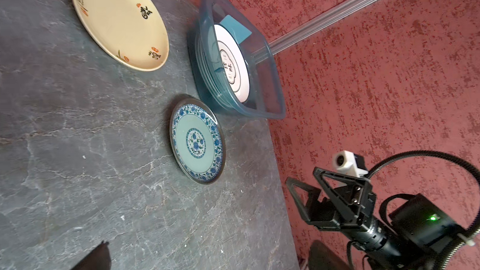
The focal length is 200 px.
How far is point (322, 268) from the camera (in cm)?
8.4
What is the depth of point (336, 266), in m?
0.08
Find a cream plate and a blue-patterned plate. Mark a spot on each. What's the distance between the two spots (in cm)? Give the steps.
Cream plate: pixel (119, 14), depth ~ 31.1 cm
Blue-patterned plate: pixel (197, 137), depth ~ 38.8 cm
Gap in the image plane ~ 21.0 cm
Depth gap = 38.8 - 31.1 = 7.7 cm
Straight-line distance = sqrt(gap in the image plane**2 + depth gap**2) = sqrt(21.0**2 + 7.7**2) = 22.4 cm
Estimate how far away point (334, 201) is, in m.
0.30
